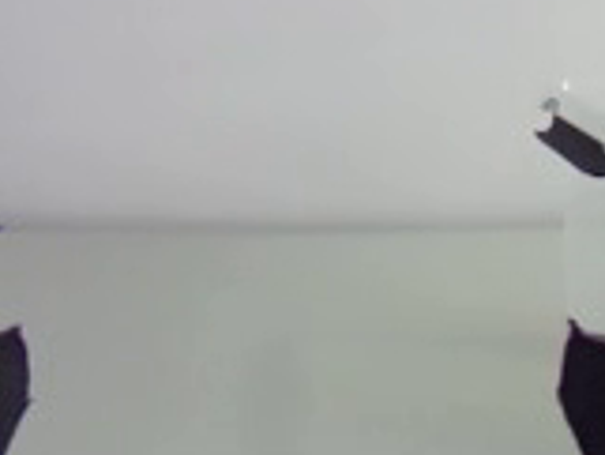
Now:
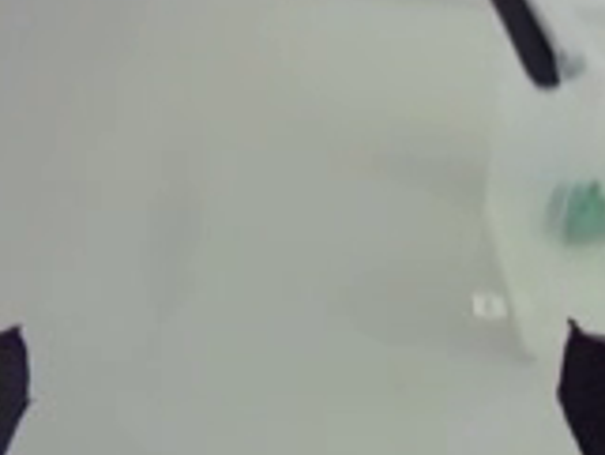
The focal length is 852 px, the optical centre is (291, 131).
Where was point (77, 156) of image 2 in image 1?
[174, 360]
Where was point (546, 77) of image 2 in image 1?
[601, 169]
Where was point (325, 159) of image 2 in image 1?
[415, 348]
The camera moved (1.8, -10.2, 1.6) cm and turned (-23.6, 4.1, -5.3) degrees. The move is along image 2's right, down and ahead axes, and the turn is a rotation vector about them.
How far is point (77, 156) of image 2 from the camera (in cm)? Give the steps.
Same point in image 1: (174, 360)
Lens distortion: too large to triangulate
Depth ≈ 53.0 cm
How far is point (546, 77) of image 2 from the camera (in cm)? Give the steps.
Same point in image 1: (601, 169)
Lens distortion: too large to triangulate
Depth ≈ 34.3 cm
